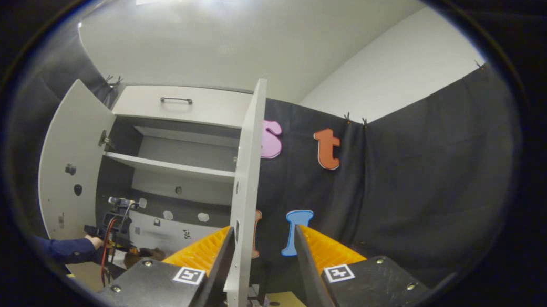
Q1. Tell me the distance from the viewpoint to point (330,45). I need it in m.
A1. 1.688

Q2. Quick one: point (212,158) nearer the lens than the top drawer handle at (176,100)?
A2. no

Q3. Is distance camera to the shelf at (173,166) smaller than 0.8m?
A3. yes

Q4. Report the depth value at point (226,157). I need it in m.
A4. 0.744

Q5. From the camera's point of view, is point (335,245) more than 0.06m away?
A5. yes

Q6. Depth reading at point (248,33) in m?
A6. 1.508

